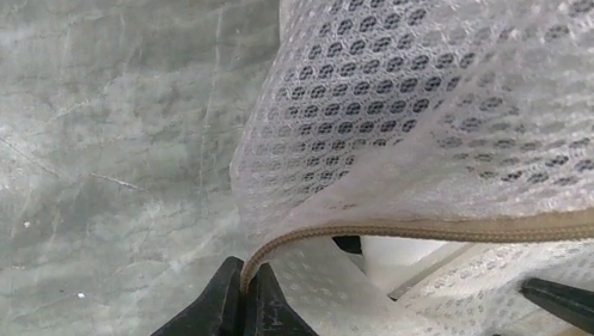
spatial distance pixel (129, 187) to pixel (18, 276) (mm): 57
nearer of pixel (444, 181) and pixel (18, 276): pixel (444, 181)
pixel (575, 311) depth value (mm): 165
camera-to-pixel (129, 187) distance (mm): 188
